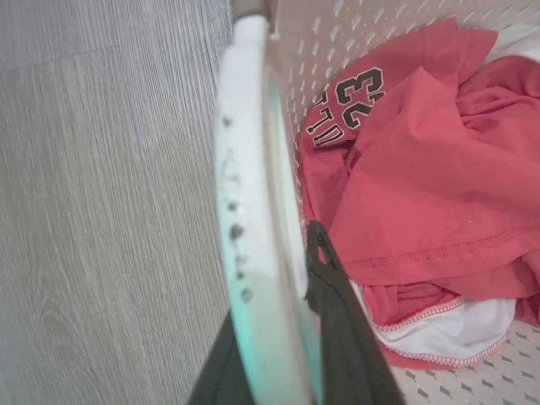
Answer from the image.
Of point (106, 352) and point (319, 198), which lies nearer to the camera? point (319, 198)
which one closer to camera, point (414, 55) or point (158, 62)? point (414, 55)
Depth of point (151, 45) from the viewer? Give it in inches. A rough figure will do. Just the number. 10
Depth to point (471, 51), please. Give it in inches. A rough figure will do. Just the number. 5
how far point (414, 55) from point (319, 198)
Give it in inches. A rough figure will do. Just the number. 4
